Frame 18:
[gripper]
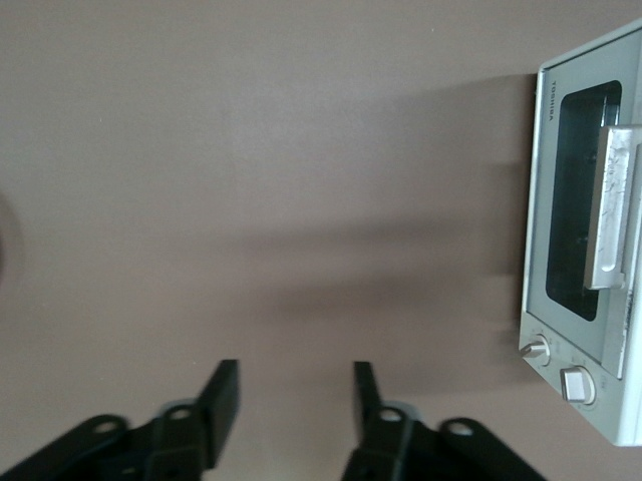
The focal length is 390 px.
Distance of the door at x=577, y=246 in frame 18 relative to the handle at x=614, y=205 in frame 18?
Roughly 9.0 cm in a straight line.
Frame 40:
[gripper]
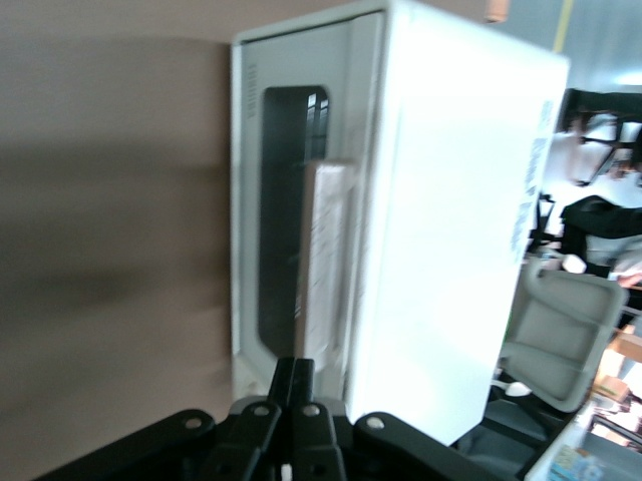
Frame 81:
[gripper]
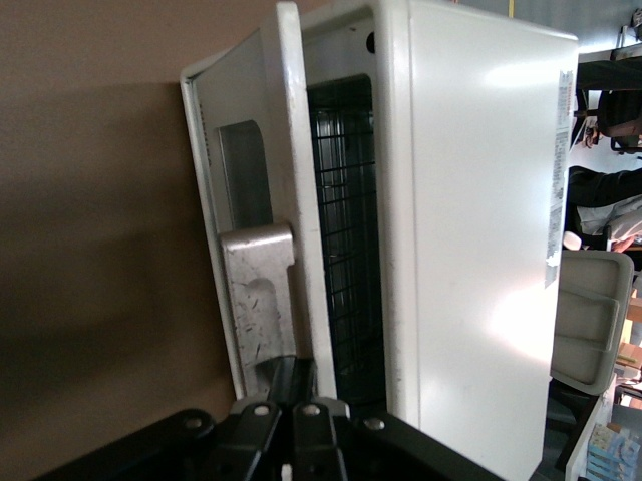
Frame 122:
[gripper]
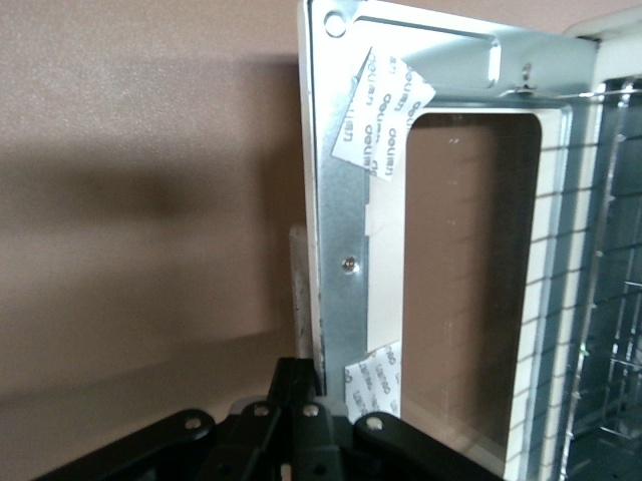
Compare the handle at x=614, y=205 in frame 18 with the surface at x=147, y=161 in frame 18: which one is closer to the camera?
The handle at x=614, y=205 in frame 18 is closest.
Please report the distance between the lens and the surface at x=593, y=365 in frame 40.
I'd estimate 111.9 cm.
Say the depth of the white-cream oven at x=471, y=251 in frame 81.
Its depth is about 19.7 cm.
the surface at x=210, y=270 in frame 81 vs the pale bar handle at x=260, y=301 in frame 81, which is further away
That's the surface at x=210, y=270 in frame 81.
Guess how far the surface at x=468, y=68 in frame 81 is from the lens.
Its depth is about 16.8 cm.
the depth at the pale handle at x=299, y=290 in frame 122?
The camera is 15.3 cm from the pale handle at x=299, y=290 in frame 122.
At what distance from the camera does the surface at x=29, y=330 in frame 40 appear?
About 30.5 cm from the camera.
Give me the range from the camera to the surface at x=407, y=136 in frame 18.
It's about 48.2 cm away.
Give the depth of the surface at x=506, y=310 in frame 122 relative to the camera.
It's roughly 26.2 cm from the lens.
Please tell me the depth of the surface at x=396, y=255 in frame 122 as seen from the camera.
The camera is 13.8 cm from the surface at x=396, y=255 in frame 122.
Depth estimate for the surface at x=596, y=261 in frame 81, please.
Depth: 117.0 cm.
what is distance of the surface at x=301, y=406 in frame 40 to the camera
Maybe 11.0 cm.
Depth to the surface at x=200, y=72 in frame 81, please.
Somewhere near 24.1 cm.
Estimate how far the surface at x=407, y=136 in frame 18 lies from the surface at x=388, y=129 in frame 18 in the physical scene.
Around 2.6 cm, point to point.
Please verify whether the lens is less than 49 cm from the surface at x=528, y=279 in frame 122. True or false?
true
